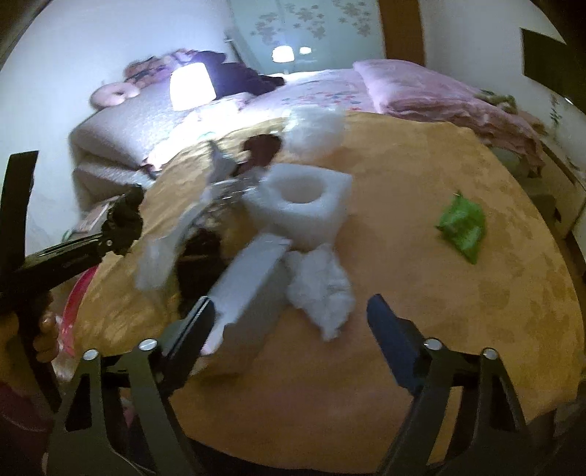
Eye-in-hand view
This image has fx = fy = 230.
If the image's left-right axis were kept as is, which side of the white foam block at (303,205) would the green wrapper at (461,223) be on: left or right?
right
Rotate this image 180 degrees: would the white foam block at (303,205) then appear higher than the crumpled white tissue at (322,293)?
no
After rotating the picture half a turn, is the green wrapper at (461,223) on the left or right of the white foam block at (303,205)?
left
